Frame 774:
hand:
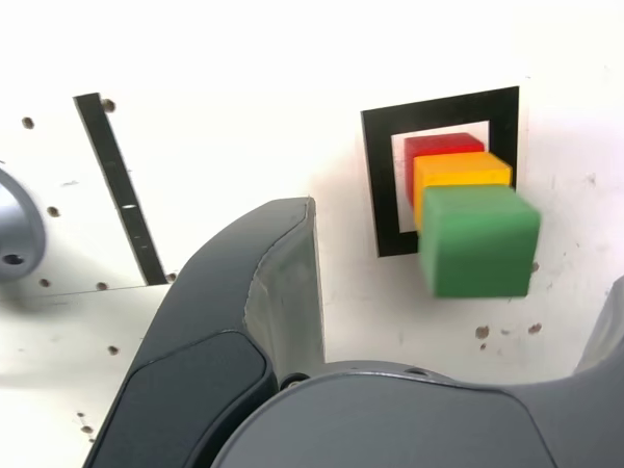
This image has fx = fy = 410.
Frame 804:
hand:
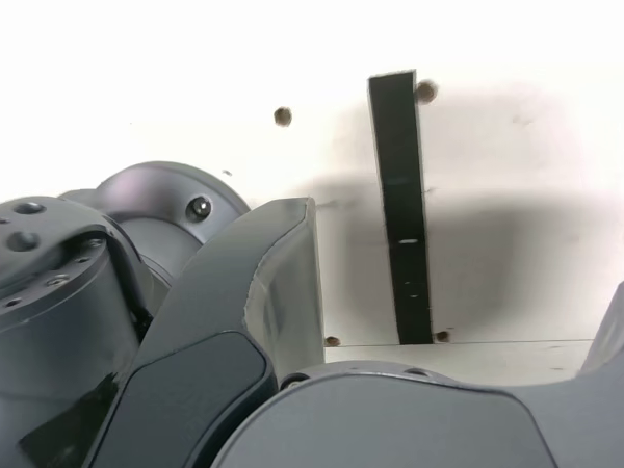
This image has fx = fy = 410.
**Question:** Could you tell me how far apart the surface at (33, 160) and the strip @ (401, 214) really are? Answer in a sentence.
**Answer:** The distance is about 199 millimeters.

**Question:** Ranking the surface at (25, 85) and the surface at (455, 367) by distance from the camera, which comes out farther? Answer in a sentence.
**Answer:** My answer is the surface at (455, 367).

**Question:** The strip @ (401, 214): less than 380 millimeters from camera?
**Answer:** yes

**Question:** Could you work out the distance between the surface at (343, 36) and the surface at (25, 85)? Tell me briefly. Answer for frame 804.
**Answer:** approx 159 millimeters

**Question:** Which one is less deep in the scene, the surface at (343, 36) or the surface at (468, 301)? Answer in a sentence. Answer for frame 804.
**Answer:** The surface at (343, 36) is the nearer one.

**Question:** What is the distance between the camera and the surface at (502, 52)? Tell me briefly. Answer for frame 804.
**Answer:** 165 millimeters.

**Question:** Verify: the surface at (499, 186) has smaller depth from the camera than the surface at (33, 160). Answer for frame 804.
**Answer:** yes

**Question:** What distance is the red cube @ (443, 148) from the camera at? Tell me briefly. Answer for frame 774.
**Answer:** Roughly 234 millimeters.

